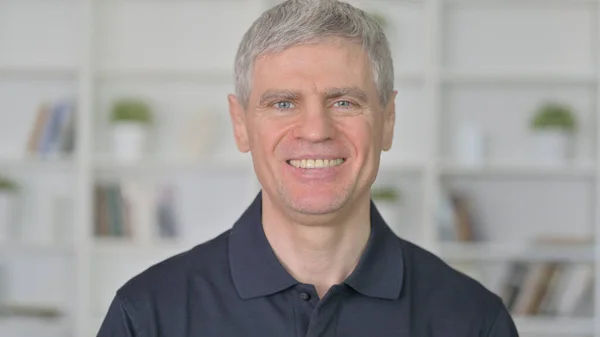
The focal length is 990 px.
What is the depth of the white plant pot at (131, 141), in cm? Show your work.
Opposite edges: (129, 121), (129, 161)
True size ~ 17.0 cm
Size in the image = 161 - 121 = 40 px
Distance from the camera = focal length * true size / size in the image = 990 * 17.0 / 40 = 420.8 cm
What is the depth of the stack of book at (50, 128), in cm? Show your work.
Opposite edges: (50, 102), (50, 155)
True size ~ 22.4 cm
Size in the image = 155 - 102 = 53 px
Distance from the camera = focal length * true size / size in the image = 990 * 22.4 / 53 = 418.4 cm
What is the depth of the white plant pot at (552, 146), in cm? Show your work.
Opposite edges: (532, 147), (572, 148)
True size ~ 17.1 cm
Size in the image = sqrt((572 - 532)**2 + (148 - 147)**2) = 40 px
Distance from the camera = focal length * true size / size in the image = 990 * 17.1 / 40 = 423.2 cm
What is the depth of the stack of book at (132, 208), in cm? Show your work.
Opposite edges: (94, 210), (176, 215)
True size ~ 35.0 cm
Size in the image = sqrt((176 - 94)**2 + (215 - 210)**2) = 82 px
Distance from the camera = focal length * true size / size in the image = 990 * 35.0 / 82 = 422.6 cm
